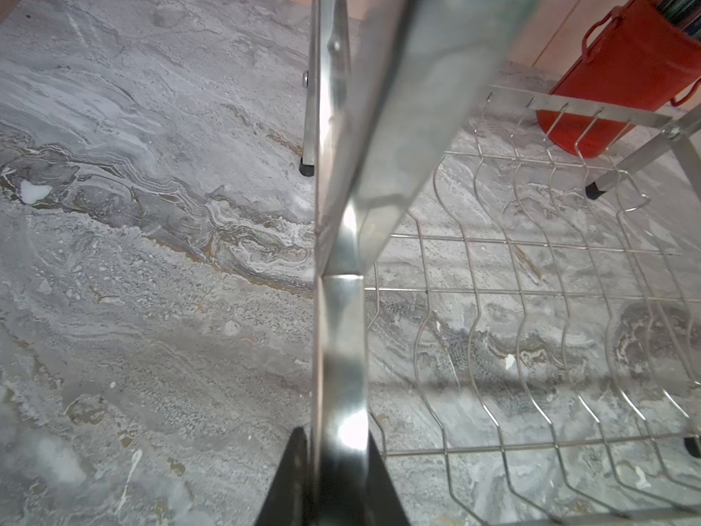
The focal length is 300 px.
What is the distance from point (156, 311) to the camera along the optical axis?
0.647 feet

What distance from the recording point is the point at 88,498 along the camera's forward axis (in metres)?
0.15

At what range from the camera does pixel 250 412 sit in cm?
18.7

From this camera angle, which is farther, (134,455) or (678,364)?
(678,364)

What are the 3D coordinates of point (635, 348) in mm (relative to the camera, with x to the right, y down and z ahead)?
(249, 71, 279)

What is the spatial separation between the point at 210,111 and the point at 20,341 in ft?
0.72

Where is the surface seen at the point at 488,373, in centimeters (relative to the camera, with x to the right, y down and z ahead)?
(10.5, 8.1, 23.7)

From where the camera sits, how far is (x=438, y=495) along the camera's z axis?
0.20 meters

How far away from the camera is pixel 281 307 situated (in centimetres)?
21.9

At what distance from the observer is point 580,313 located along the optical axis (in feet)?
0.92

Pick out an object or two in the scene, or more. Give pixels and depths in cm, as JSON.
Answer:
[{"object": "red utensil cup", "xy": [623, 80], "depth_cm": 30.4}]

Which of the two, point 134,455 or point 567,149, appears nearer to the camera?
point 134,455

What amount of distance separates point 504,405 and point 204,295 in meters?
0.24

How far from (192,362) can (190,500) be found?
0.07 meters

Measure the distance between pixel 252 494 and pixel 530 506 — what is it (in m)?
0.18

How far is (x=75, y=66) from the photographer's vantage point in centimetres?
26.2

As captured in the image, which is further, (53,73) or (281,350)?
(53,73)

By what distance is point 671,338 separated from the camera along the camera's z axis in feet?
0.96
